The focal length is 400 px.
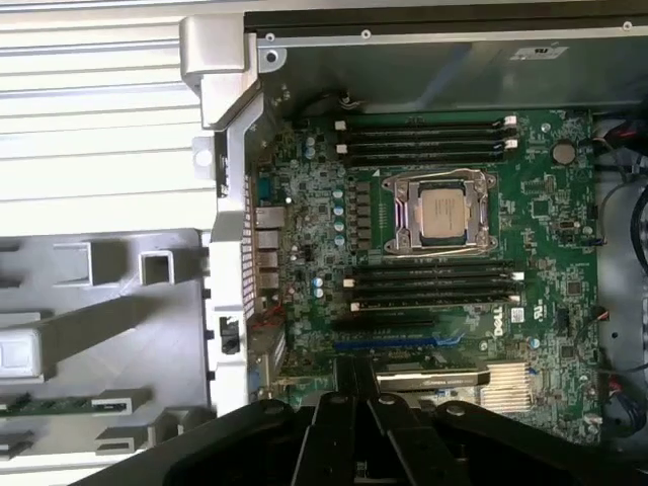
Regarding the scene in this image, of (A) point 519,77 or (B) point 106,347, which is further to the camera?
(B) point 106,347

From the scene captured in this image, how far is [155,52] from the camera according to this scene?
376 millimetres

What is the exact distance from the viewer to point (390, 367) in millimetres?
298

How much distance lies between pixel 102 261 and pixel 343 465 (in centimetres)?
33.8

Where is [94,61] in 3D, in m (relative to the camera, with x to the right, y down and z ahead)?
(-0.219, -0.179, 0.378)

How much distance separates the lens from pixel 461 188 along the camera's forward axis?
1.156 ft

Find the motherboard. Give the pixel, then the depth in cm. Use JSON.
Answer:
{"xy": [457, 253], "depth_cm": 35.4}

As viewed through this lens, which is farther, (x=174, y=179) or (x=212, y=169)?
(x=174, y=179)

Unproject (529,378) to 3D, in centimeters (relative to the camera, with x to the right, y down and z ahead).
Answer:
(18.6, 11.8, 35.6)

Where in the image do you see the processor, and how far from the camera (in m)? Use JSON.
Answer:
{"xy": [446, 213], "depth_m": 0.350}

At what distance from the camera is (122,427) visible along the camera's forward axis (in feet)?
1.207

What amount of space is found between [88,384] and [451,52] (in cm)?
40.8

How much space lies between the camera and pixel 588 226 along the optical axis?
35.4 centimetres

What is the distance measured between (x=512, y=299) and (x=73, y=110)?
17.46 inches

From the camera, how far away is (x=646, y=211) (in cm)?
34.9

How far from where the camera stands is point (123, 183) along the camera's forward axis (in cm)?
37.8

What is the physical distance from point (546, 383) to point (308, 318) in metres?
0.224

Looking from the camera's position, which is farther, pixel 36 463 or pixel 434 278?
pixel 36 463

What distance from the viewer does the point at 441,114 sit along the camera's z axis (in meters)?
0.356
